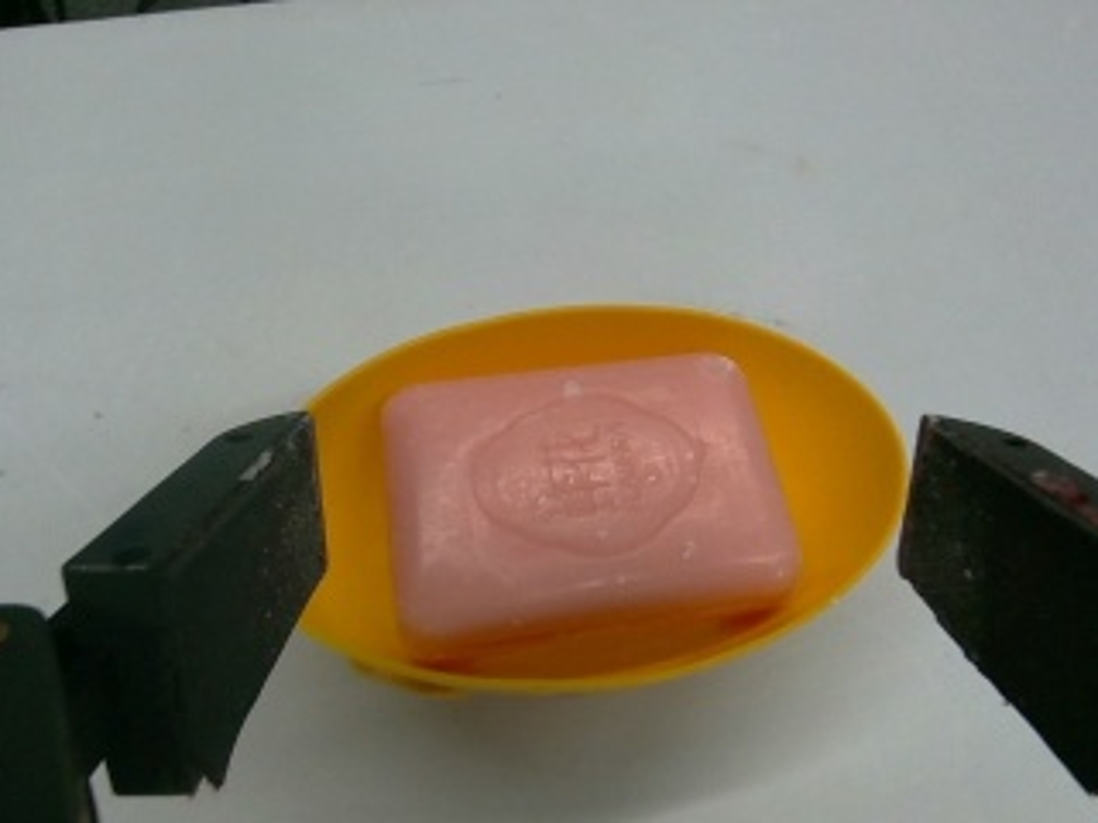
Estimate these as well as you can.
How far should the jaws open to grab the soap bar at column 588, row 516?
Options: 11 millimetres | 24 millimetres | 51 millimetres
51 millimetres

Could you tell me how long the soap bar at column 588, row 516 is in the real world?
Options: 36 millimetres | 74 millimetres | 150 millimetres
74 millimetres

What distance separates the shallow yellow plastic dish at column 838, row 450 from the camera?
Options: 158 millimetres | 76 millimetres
158 millimetres

